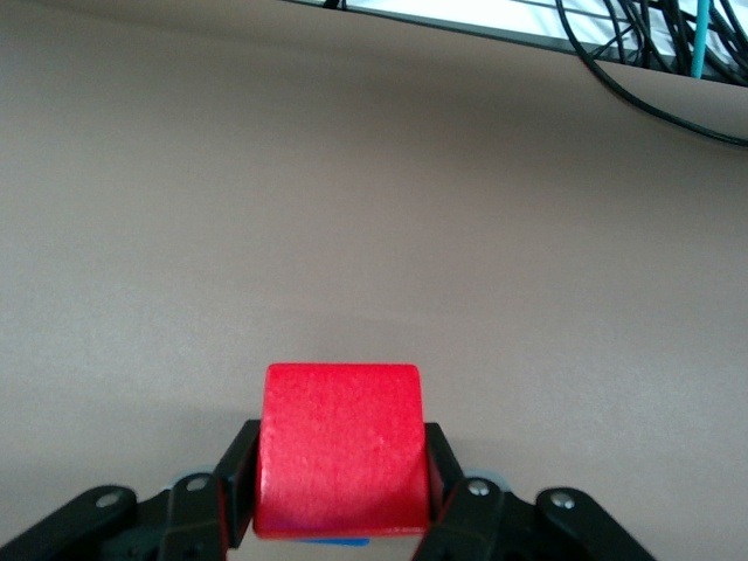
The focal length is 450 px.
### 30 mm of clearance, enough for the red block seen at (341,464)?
no

